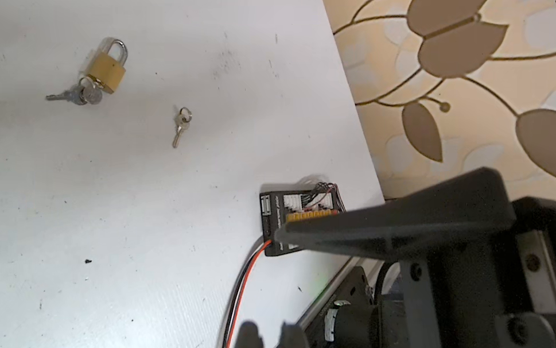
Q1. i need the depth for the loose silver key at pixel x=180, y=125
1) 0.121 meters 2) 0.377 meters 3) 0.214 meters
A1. 2

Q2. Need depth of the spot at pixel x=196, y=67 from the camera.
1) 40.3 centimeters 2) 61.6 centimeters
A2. 1

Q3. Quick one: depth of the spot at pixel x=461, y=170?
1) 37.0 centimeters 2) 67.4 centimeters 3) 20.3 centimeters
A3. 2

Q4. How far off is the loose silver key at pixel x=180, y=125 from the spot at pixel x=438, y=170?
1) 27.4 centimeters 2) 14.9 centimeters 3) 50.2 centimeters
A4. 3

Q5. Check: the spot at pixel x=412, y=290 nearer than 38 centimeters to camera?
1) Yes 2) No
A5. 1

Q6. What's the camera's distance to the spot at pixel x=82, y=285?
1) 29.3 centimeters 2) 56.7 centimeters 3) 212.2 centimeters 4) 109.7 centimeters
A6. 1

